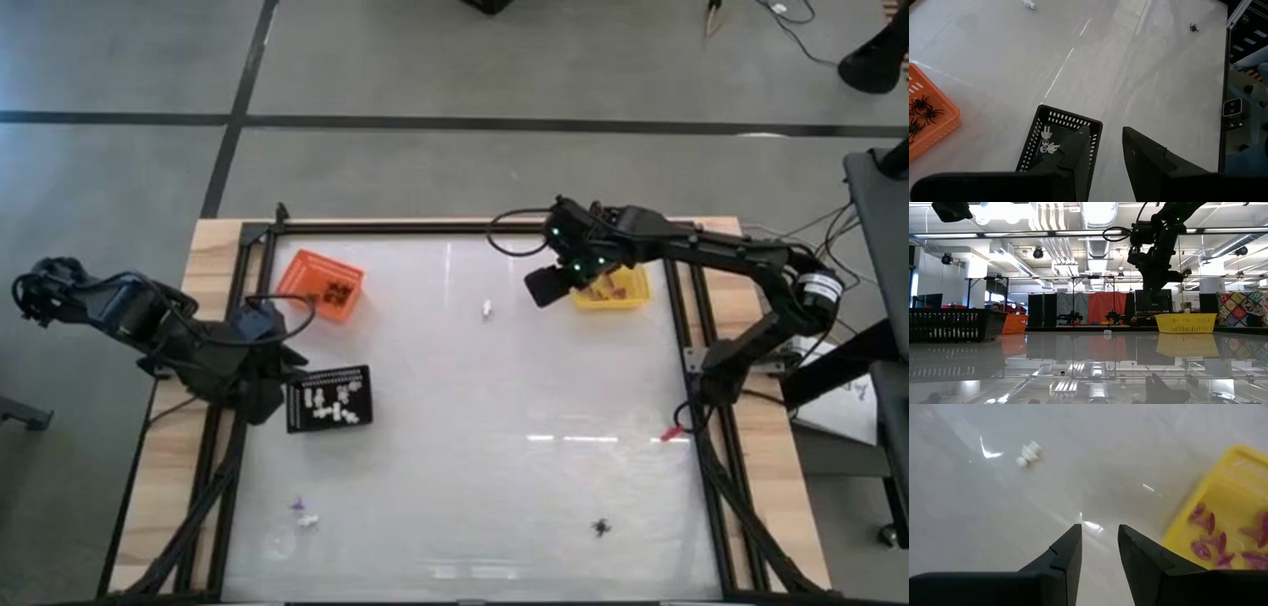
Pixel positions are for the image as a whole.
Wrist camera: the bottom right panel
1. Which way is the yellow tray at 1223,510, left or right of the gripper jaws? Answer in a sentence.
The side of the gripper that the yellow tray at 1223,510 is on is the right.
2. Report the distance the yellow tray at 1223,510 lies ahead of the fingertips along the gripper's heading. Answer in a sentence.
The forward distance from the fingertips along the tool axis to the yellow tray at 1223,510 is 3.1 in.
